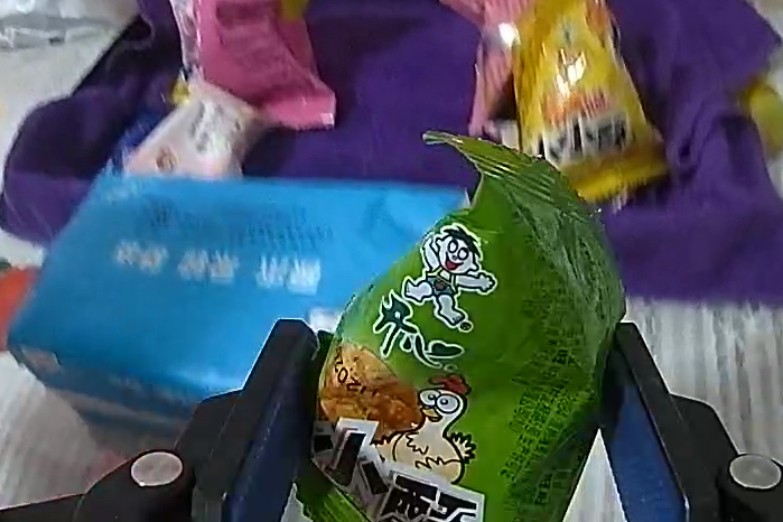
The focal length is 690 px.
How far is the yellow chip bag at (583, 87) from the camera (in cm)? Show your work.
Real size ≈ 4.4 cm
Edges: (518, 113), (626, 70)
Size in the image = sqrt((626 - 518)^2 + (113 - 70)^2) = 116 px
Distance = focal length * real size / size in the image = 690 * 4.4 / 116 = 26.2 cm
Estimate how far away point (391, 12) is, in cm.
40.9
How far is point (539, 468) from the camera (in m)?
0.09
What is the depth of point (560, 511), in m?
0.10
